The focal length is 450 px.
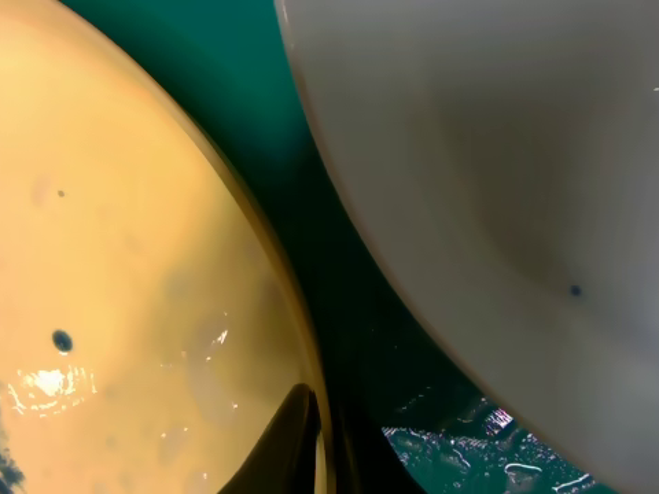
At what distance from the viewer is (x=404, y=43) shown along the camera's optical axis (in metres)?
0.069

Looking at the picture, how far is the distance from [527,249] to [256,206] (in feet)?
0.171

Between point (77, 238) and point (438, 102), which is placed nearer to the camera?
point (438, 102)

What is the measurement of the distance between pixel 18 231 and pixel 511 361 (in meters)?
0.115

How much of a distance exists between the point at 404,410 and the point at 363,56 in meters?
0.070

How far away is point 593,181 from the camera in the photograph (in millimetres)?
72

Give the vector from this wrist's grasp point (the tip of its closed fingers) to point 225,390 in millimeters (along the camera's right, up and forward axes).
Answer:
(-22, 1, 7)

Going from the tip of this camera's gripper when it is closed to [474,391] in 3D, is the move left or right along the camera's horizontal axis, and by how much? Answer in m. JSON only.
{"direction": "right", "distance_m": 0.031}

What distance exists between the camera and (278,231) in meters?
0.092

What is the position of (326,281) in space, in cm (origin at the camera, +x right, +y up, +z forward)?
(-0.1, -0.7, 9.2)

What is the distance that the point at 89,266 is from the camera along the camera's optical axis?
103 millimetres

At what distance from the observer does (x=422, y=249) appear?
0.273 feet

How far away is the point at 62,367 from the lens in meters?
0.114

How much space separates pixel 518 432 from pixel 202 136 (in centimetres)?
8.7

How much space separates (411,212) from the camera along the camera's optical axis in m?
0.081

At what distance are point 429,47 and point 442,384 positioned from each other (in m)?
0.064

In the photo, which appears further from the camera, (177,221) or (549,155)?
(177,221)

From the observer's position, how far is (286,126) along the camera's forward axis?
0.275ft

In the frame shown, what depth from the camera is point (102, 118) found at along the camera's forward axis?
0.093 meters

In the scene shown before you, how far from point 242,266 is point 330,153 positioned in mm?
31

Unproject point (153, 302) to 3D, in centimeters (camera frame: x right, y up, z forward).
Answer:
(-4.0, -1.3, 10.1)

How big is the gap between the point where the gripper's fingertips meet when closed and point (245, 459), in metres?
0.026

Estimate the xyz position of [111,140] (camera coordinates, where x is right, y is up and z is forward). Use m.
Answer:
(-0.047, 0.023, 0.094)

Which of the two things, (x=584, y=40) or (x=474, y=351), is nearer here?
(x=584, y=40)

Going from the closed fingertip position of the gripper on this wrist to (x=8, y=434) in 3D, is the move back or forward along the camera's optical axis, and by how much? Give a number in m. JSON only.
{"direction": "forward", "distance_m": 0.030}
